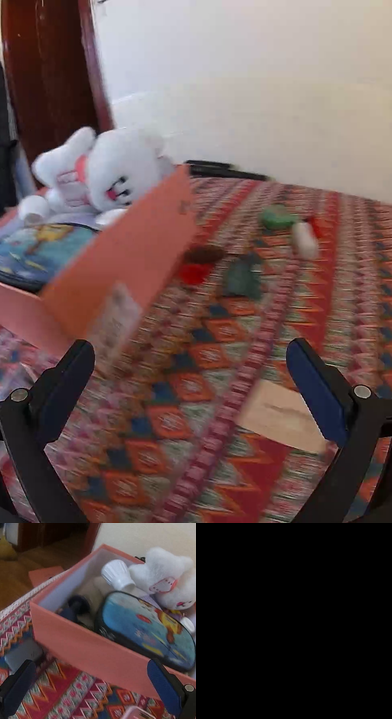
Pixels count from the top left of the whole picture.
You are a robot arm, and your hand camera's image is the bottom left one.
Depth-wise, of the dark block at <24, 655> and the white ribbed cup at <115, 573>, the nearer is the dark block.
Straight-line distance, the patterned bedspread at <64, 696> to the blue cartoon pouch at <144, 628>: 7 inches.
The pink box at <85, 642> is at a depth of 7 inches.
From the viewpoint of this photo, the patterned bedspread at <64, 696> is 7 inches away.
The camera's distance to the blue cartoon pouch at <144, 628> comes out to 8 inches.
